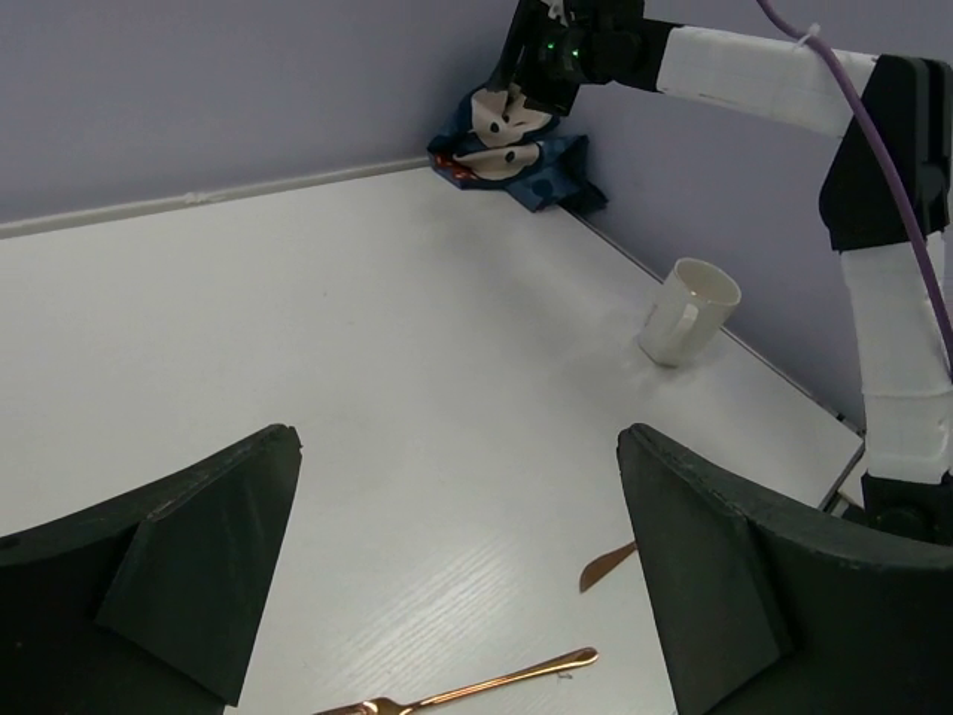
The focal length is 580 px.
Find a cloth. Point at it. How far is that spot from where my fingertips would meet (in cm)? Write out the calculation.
Where the fingertips would meet: at (457, 429), depth: about 14.9 cm
Cloth: at (495, 145), depth: about 87.7 cm
Forward = object depth - fingertip depth = 87.7 - 14.9 = 72.8 cm
Right of the fingertips: about 2.7 cm
Down from the fingertips: about -34.9 cm
Distance = sqrt(forward^2 + right^2 + down^2) = sqrt(72.8^2 + 2.7^2 + (-34.9)^2) = 80.8 cm
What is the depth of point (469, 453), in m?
0.531
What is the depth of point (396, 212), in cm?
77.2
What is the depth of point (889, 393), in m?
0.454
